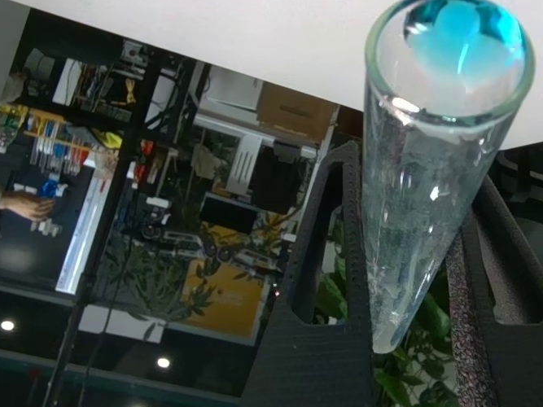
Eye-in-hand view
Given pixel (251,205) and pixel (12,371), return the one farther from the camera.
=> pixel (12,371)
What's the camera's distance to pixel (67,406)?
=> 11.5 feet
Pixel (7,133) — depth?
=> 7.6 feet
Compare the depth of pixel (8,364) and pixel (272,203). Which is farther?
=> pixel (8,364)
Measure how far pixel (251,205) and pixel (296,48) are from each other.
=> 8.6 feet
